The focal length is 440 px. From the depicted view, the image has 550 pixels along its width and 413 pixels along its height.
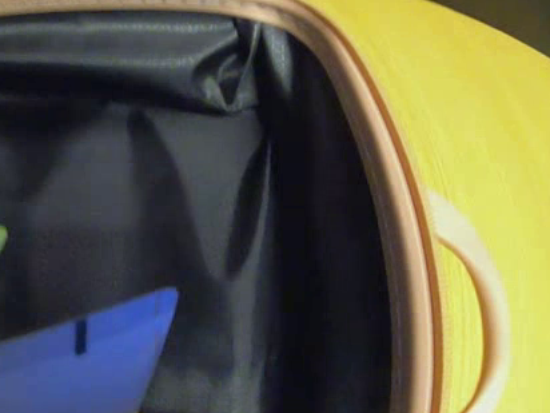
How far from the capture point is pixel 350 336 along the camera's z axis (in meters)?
0.154

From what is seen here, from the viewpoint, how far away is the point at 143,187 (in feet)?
0.614

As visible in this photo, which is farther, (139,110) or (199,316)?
(139,110)

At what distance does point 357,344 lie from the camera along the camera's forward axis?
151 millimetres

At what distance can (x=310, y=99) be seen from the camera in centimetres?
19.5

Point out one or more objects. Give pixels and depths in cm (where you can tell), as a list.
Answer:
- blue tube (62, 390)
- open suitcase (403, 270): 14.0 cm

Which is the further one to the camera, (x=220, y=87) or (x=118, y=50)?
(x=220, y=87)

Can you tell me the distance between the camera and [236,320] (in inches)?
6.87

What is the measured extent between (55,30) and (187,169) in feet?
0.313

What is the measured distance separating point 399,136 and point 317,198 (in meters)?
0.048

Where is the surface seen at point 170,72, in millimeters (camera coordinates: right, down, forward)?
(-44, -70, 186)

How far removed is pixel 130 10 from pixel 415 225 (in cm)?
15.1

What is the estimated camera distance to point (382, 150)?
159 mm

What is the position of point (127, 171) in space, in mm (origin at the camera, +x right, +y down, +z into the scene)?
(-67, -18, 188)

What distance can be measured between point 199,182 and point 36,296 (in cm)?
9.3

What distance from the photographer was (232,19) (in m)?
0.182

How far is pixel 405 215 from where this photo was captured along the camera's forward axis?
14.7 centimetres

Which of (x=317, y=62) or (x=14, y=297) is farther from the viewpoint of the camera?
(x=317, y=62)
